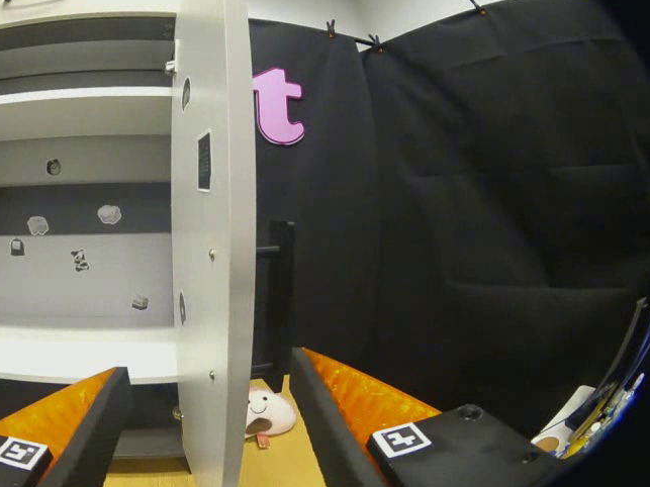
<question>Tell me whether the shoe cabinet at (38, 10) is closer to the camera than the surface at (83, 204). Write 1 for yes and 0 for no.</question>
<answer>1</answer>
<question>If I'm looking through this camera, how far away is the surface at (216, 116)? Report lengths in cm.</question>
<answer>17.2</answer>
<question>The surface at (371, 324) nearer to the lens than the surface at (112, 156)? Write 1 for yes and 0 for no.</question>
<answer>0</answer>
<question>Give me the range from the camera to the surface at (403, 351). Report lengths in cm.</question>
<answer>101.1</answer>
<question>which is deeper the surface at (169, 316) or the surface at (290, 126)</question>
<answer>surface at (290, 126)</answer>
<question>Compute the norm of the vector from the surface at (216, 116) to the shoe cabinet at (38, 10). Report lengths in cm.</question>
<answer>41.2</answer>
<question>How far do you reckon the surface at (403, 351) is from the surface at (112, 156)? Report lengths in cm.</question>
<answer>104.0</answer>
